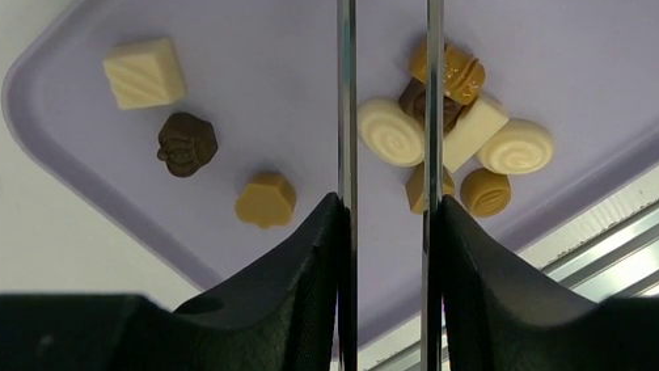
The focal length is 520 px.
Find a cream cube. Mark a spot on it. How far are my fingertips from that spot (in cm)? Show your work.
Where the fingertips would meet: at (389, 207), depth ≈ 14.9 cm
Cream cube: at (142, 70), depth ≈ 21.2 cm
Forward = object depth - fingertip depth = 21.2 - 14.9 = 6.3 cm
Right of the fingertips ≈ -10.4 cm
Down from the fingertips ≈ -4.9 cm
Distance = sqrt(forward^2 + right^2 + down^2) = sqrt(6.3^2 + (-10.4)^2 + (-4.9)^2) = 13.1 cm
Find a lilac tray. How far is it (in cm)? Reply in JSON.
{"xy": [622, 0], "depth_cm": 22.3}
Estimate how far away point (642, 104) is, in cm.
24.5
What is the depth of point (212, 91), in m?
0.233
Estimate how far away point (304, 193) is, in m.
0.258
